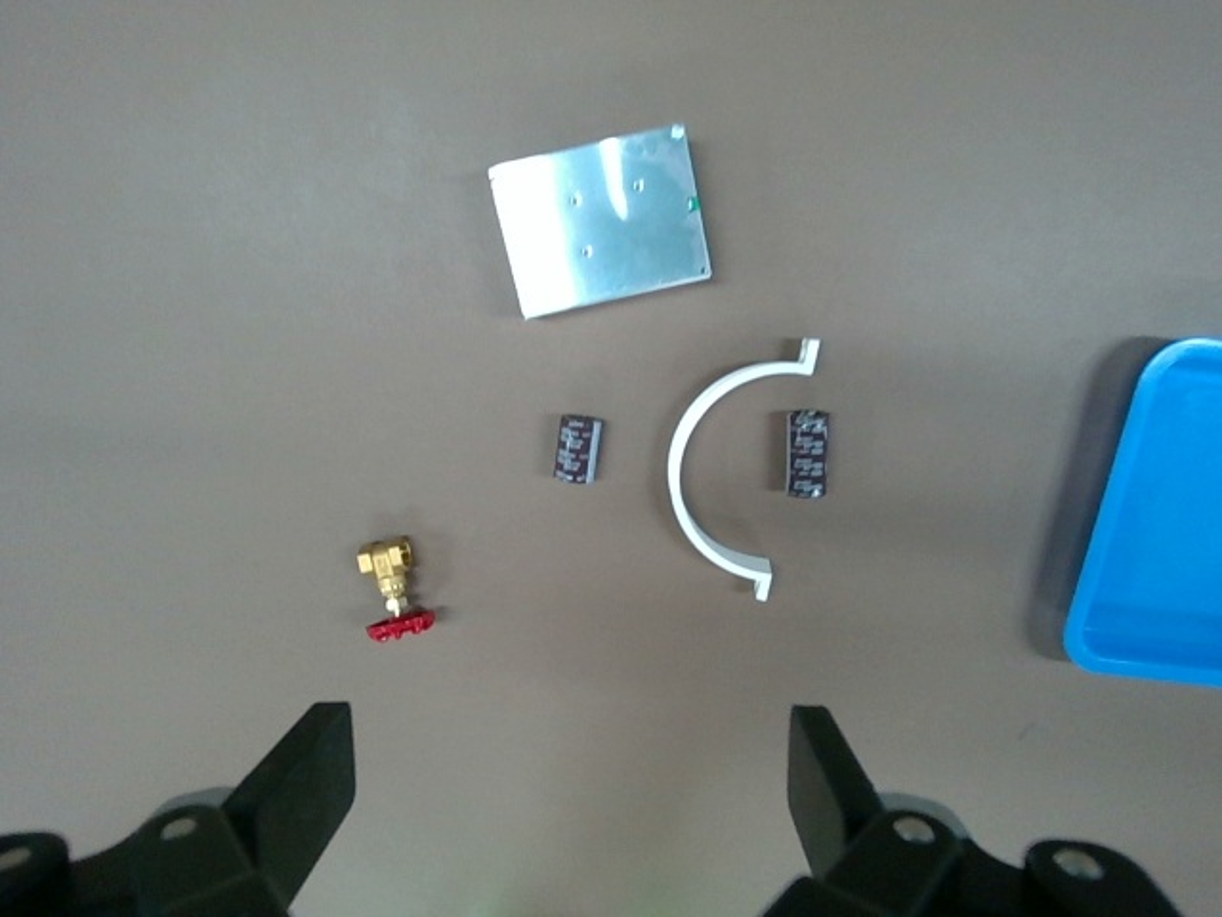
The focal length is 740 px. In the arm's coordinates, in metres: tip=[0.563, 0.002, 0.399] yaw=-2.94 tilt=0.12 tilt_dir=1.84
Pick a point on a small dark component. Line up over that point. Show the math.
Small dark component: pixel (579, 430)
Spot straight below the gripper: (598, 444)
Error right in the picture: about -0.013 m
Error up in the picture: about 0.011 m
Picture right, in the arm's axes = (cos(yaw), sin(yaw)) = (cos(-2.94), sin(-2.94)) = (-0.980, -0.200)
Picture up, in the arm's axes = (-sin(yaw), cos(yaw)) = (0.200, -0.980)
Move = error right * picture right + error up * picture up = -0.013 * (-0.980, -0.200) + 0.011 * (0.200, -0.980) = (0.015, -0.008) m
Target = tip + move = (0.563, 0.002) + (0.015, -0.008) = (0.578, -0.006) m
Length of the move = sqrt(0.015^2 + (-0.008)^2) = 0.017 m
Already lined up (within 0.02 m)? 0.017 < 0.02, so yes
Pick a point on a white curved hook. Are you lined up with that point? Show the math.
White curved hook: pixel (753, 568)
Spot straight below the gripper: (598, 444)
Error right in the picture: about 0.115 m
Error up in the picture: about -0.099 m
Picture right, in the arm's axes = (cos(yaw), sin(yaw)) = (cos(-2.94), sin(-2.94)) = (-0.980, -0.200)
Picture up, in the arm's axes = (-sin(yaw), cos(yaw)) = (0.200, -0.980)
Move = error right * picture right + error up * picture up = 0.115 * (-0.980, -0.200) + (-0.099) * (0.200, -0.980) = (-0.133, 0.074) m
Target = tip + move = (0.563, 0.002) + (-0.133, 0.074) = (0.430, 0.076) m
Length of the move = sqrt((-0.133)^2 + 0.074^2) = 0.152 m
Lined up (within 0.02 m)? 0.152 >= 0.02, so no
